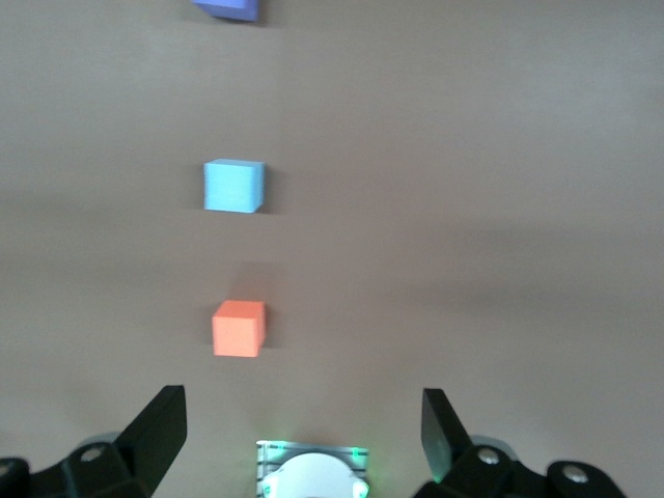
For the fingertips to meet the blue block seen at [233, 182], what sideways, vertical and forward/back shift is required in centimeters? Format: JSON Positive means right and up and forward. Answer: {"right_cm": -11.3, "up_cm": 10.6, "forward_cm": 36.0}
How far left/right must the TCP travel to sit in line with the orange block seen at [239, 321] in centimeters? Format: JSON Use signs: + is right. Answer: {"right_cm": -12.2}
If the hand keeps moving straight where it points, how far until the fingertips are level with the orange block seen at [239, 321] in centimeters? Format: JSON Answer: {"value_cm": 40.4}
